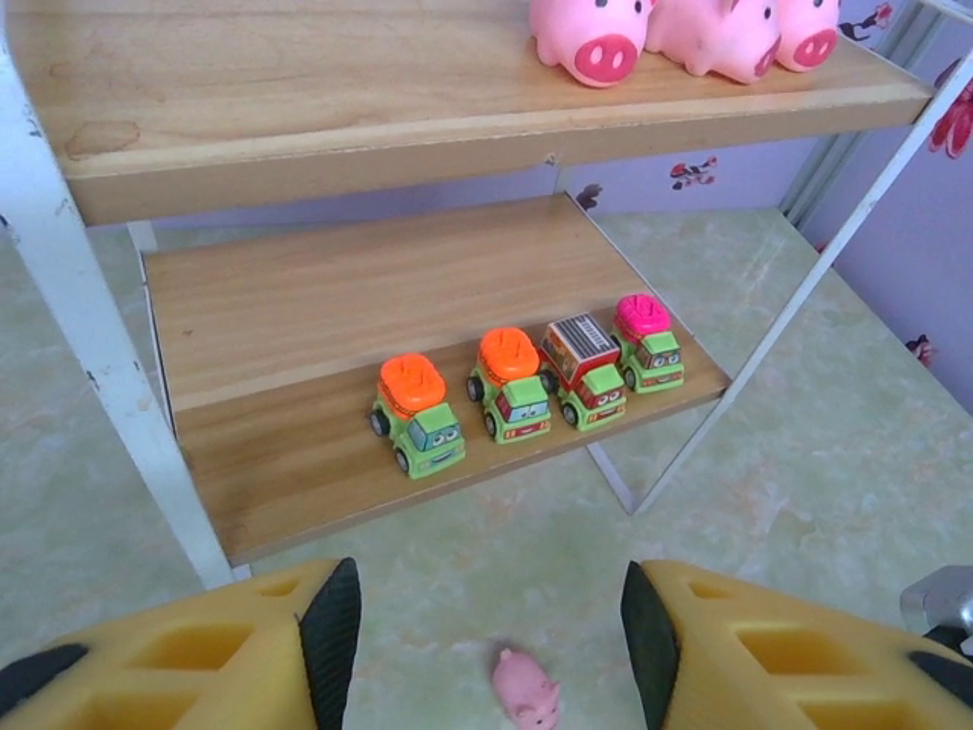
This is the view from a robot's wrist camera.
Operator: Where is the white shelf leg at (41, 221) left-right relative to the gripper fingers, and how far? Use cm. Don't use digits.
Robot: Left: eight centimetres.
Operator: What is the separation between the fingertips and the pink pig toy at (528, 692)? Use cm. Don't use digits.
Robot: Thirty centimetres.
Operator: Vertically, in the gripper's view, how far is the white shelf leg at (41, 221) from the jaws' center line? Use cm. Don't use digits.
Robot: Up: four centimetres.
